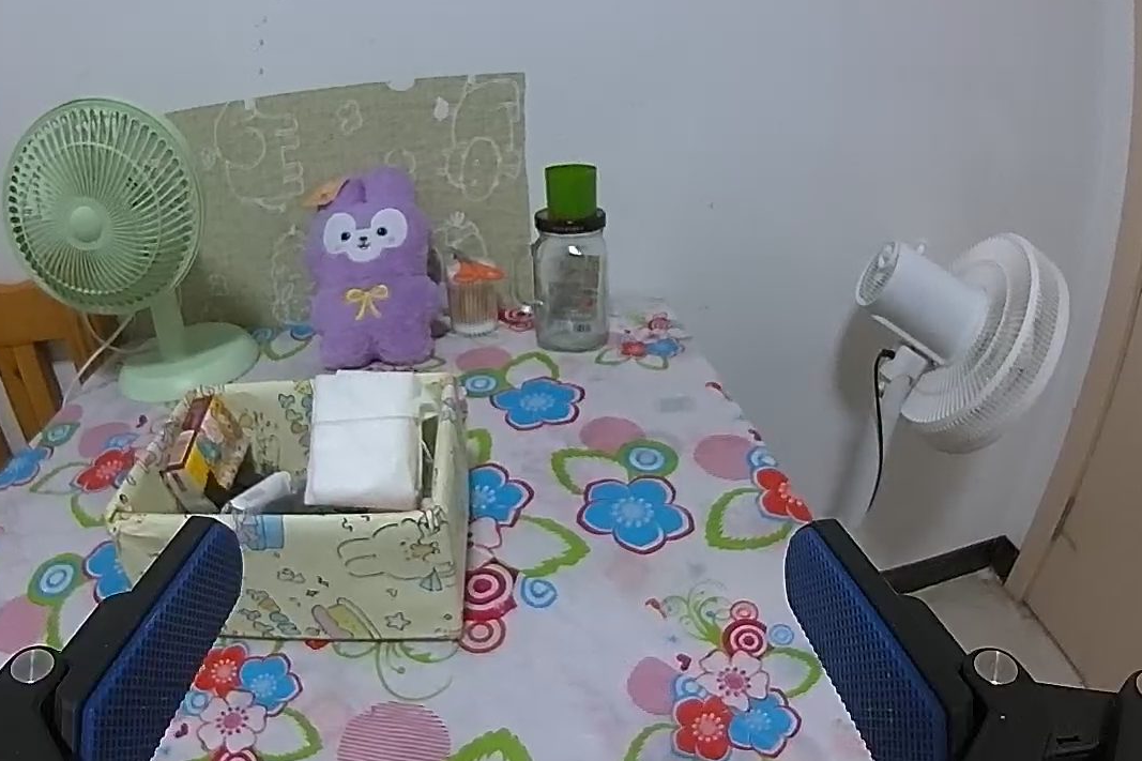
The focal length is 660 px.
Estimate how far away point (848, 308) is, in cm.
85.0
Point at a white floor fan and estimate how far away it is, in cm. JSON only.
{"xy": [984, 324], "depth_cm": 63.6}
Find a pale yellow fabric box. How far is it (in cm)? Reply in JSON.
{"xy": [377, 576], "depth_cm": 31.8}
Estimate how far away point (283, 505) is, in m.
0.38
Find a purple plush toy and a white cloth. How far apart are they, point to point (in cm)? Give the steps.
Purple plush toy: at (377, 301), depth ≈ 65.8 cm
White cloth: at (365, 426), depth ≈ 40.3 cm
Offset in the image plane ≈ 10.2 cm
Depth offset = 65.8 - 40.3 = 25.5 cm
Total distance = √(offset in the image plane² + depth offset²) = √(10.2² + 25.5²) = 27.5 cm
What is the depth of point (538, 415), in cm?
57.2
